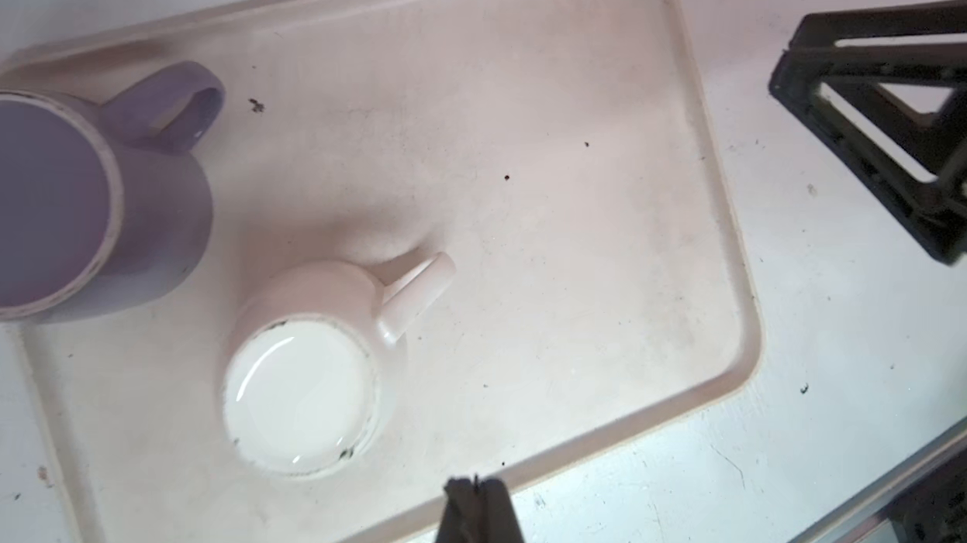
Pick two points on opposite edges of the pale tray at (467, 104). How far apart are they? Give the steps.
Physical size ≈ 38.6 cm
Edges: (26, 362), (722, 189)
Apparent size = √((722 − 26)² + (362 − 189)²) = 717 px
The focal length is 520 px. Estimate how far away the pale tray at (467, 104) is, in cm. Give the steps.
Distance = focal length × physical size / apparent size = 520 × 38.6 / 717 = 28.0 cm
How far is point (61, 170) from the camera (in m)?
0.18
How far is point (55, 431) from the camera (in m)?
0.25
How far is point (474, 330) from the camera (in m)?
0.29
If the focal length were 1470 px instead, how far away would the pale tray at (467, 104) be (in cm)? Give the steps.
Distance = focal length × physical size / apparent size = 1470 × 38.6 / 717 = 79.1 cm
